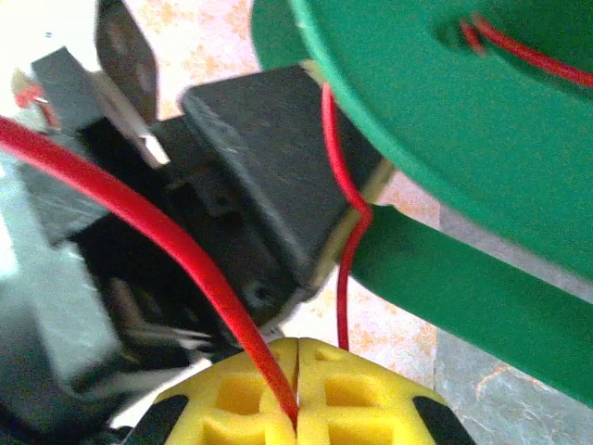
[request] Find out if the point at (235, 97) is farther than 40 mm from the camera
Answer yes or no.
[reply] Yes
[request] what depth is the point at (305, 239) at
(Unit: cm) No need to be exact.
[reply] 8 cm
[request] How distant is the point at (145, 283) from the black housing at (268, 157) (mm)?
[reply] 39 mm
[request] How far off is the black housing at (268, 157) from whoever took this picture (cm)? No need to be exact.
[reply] 9 cm
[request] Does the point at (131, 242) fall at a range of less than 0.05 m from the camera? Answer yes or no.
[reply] No
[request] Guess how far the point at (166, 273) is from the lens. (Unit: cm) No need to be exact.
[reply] 8 cm
